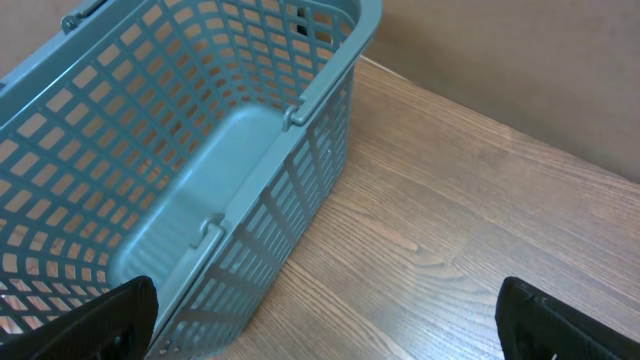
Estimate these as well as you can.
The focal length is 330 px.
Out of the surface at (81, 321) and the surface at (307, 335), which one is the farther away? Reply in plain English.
The surface at (307, 335) lies farther out.
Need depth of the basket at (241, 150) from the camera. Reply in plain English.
I'd estimate 54.8 cm.
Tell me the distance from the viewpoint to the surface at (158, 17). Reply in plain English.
About 39.7 cm.
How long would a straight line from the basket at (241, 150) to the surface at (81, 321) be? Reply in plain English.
About 49.4 cm, straight-line.
